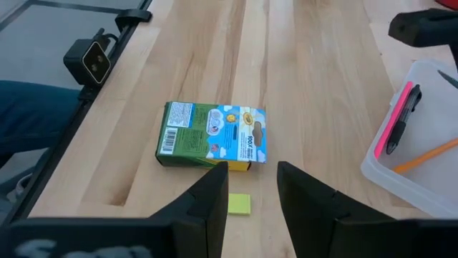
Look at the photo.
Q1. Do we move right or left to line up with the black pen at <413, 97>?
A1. Right, no doubt.

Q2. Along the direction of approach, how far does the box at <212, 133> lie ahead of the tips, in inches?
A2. The box at <212, 133>: 5.6 inches.

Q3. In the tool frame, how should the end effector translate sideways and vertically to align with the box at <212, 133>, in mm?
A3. Move the gripper 30 millimetres to the left and 37 millimetres down.

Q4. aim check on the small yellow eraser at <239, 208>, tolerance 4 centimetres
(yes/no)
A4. No.

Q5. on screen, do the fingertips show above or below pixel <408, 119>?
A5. The fingertips appear below pixel <408, 119> in the camera image.

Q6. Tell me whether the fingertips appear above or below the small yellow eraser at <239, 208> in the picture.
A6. The fingertips appear above the small yellow eraser at <239, 208> in the picture.

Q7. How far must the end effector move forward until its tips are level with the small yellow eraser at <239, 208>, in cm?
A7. 9.8 centimetres along the approach axis.

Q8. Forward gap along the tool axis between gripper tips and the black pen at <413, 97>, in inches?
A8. Looks like 8.1 inches.

